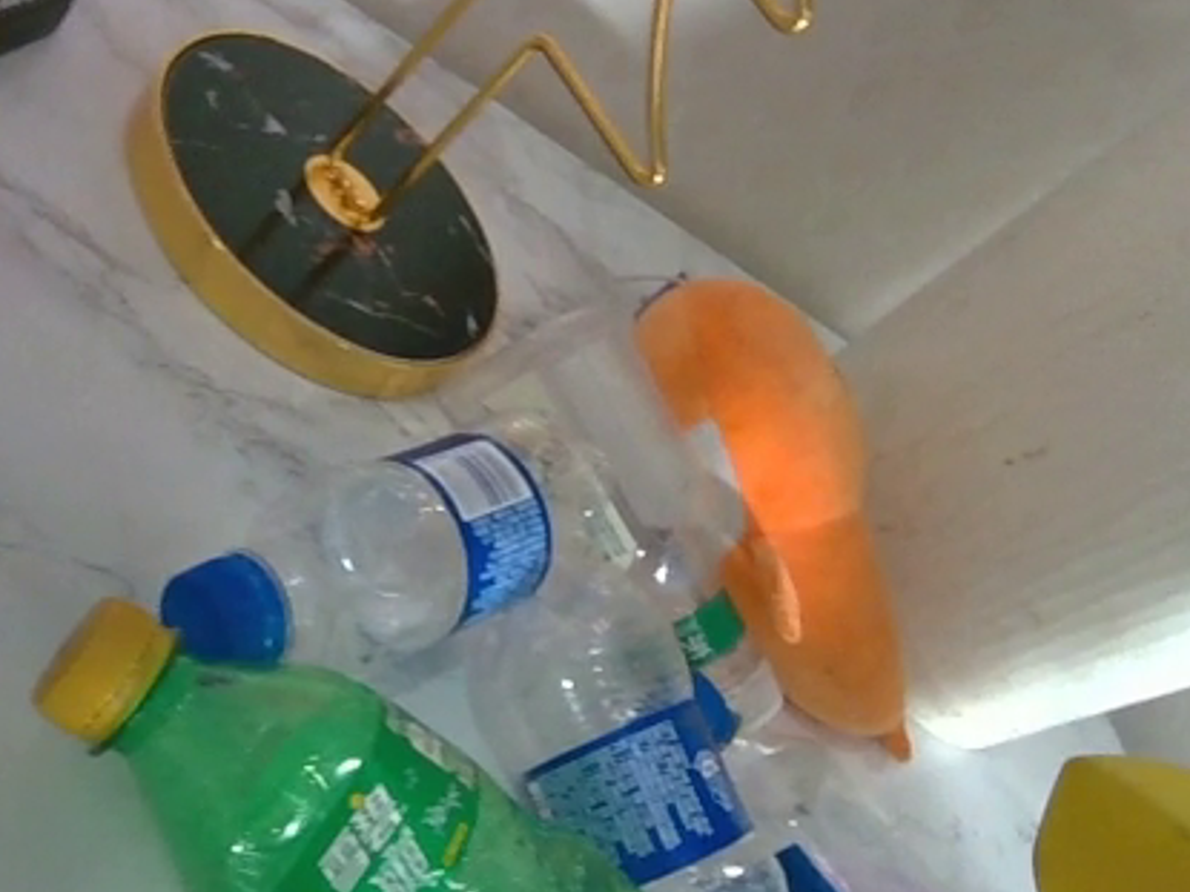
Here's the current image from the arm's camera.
Standing equally far from each, which of the green bottle at (331,830) or the yellow cap at (113,658) would call for the longer focal length to fill the shot?
the yellow cap
Suppose the image is rotated so its left edge becomes the top edge. Would the green bottle at (331,830) be above or below the yellow cap at (113,658)?
below
Asked which side of the yellow cap at (113,658) the green bottle at (331,830) is on, which answer would be a lie, right or left?
left
Which word should not go in the gap of 'in real life, the yellow cap at (113,658) is ___ than the green bottle at (331,830)', smaller or bigger?
bigger
